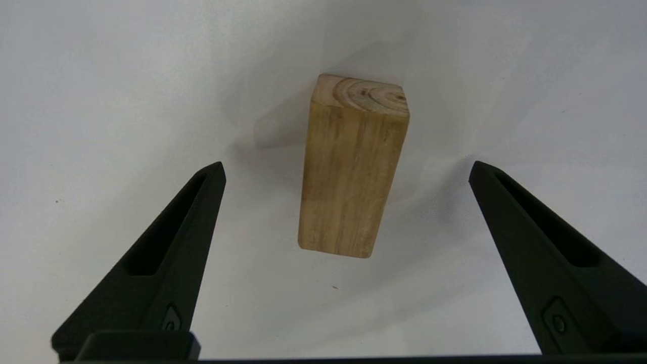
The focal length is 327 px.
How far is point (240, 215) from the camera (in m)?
0.158
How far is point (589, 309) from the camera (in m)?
0.068
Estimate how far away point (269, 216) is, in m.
0.157
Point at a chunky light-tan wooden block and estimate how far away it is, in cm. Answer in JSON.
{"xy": [351, 172], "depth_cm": 10.4}
